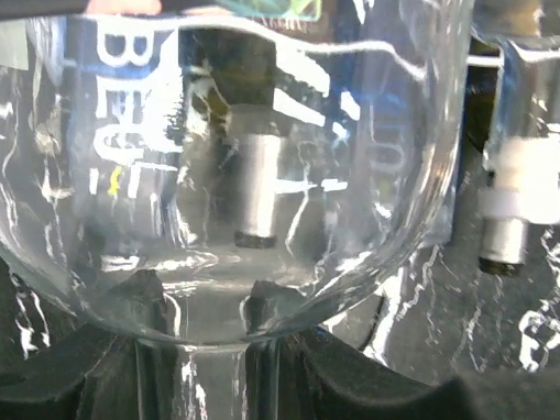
Measured from the camera, the spot at <518, 190> is two hundred twelve millimetres away.
Going straight from the spot at <80, 385> to the spot at <155, 331> covers twenty millimetres.
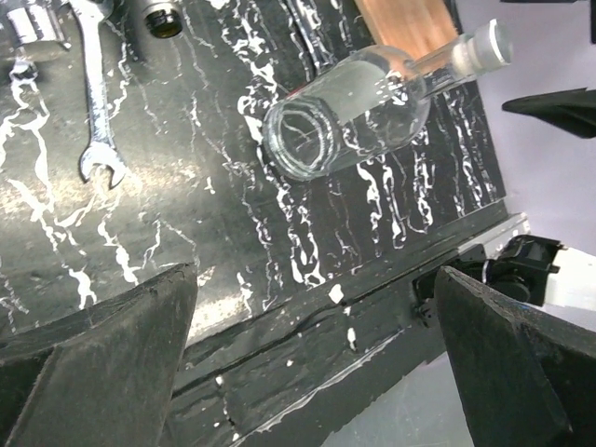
Measured from the camera, the spot at <2, 242> is two hundred eighty-six millimetres away.
Going straight from the spot at <495, 376> to the spot at <231, 401> covers three hundred twenty-one millimetres.
